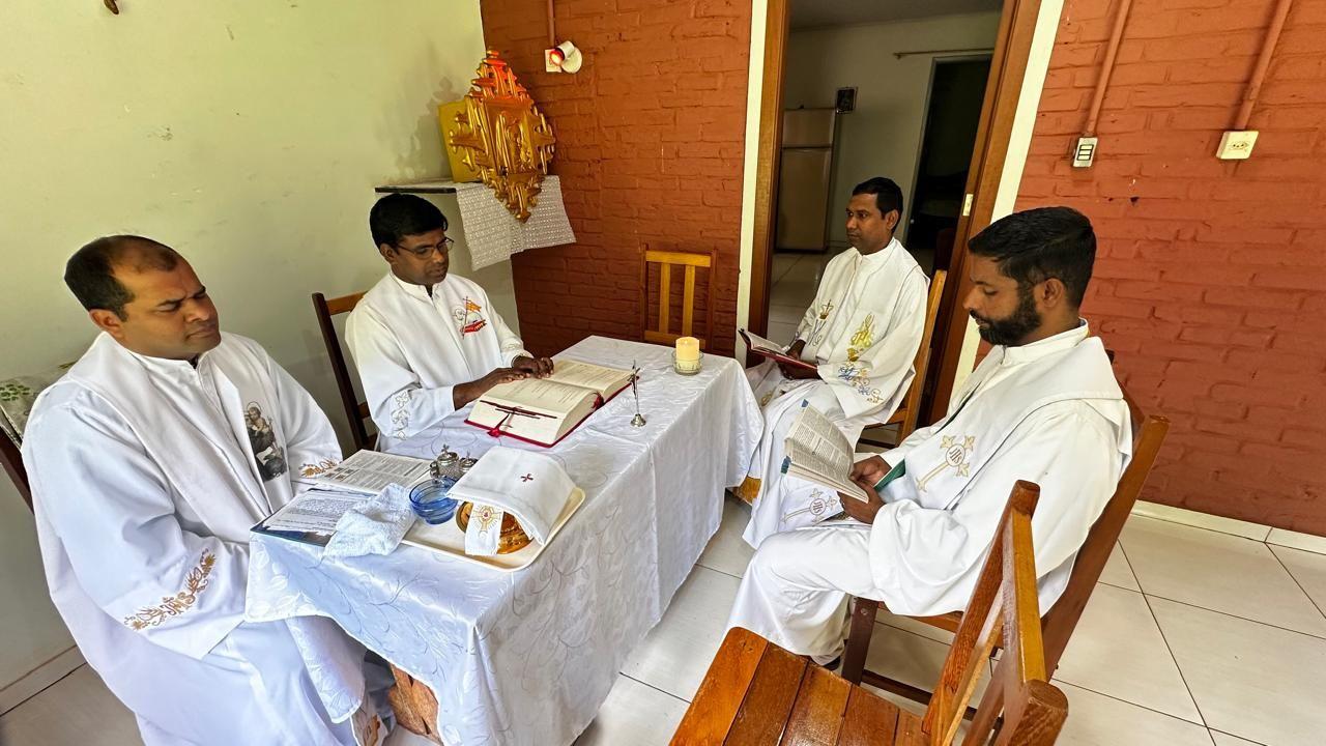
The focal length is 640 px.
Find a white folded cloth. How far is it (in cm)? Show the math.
Position in the image: (517, 489)
Endpoints: (462, 477), (569, 498)
Apparent size = sqrt((569 - 462)^2 + (498 - 477)^2) = 109 px
Real size ≈ 17.4 cm
Distance = focal length * real size / apparent size = 640 * 17.4 / 109 = 102.2 cm
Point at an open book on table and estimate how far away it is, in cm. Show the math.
Position in the image: (340, 495)
Endpoints: (259, 533), (427, 459)
Apparent size = sqrt((427 - 259)^2 + (533 - 459)^2) = 184 px
Real size ≈ 32.0 cm
Distance = focal length * real size / apparent size = 640 * 32.0 / 184 = 111.3 cm
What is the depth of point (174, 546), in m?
1.105
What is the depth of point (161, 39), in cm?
155.6
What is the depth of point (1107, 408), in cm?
104.0
